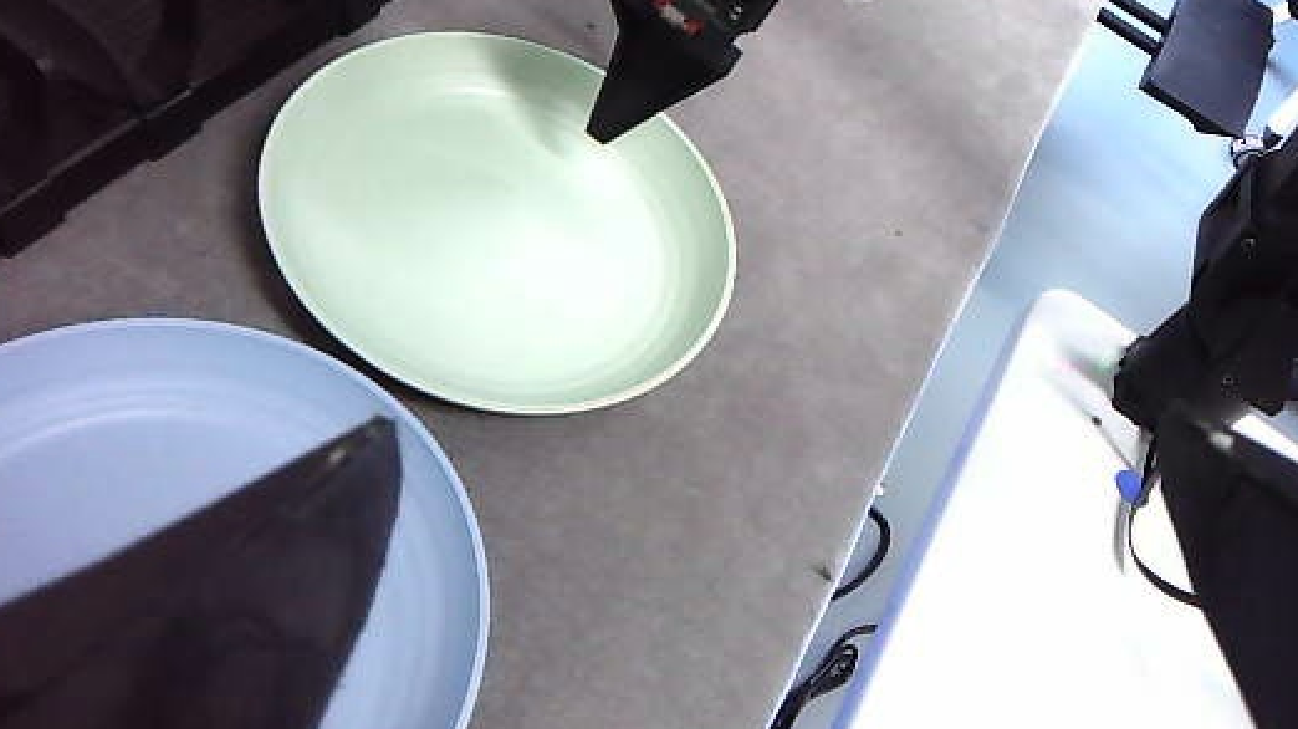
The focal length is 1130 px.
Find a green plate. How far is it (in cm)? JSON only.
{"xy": [523, 267], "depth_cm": 48.8}
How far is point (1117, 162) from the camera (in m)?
2.10
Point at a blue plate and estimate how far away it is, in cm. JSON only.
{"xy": [108, 429], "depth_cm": 37.4}
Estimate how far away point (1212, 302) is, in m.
0.54
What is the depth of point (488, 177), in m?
0.51
